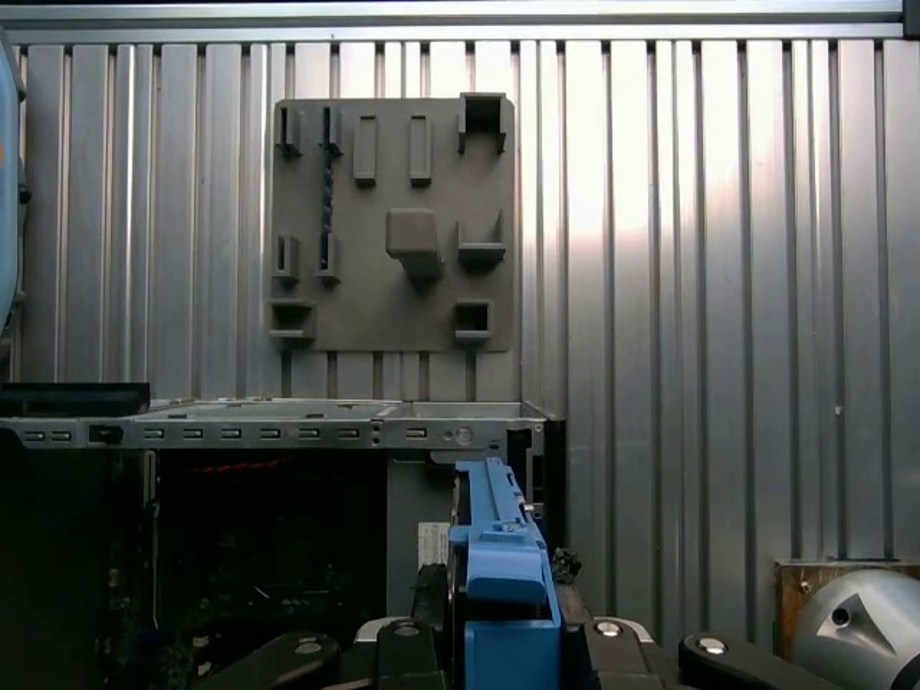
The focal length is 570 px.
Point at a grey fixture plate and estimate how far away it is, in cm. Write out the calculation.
Location: (417, 279)
Edge pixels: (391, 99), (391, 350)
Apparent size = 350 - 99 = 251 px
Real size ≈ 21.3 cm
Distance = focal length × real size / apparent size = 570 × 21.3 / 251 = 48.4 cm
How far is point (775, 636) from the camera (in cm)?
47.8
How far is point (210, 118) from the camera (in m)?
0.496
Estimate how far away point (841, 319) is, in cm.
48.5
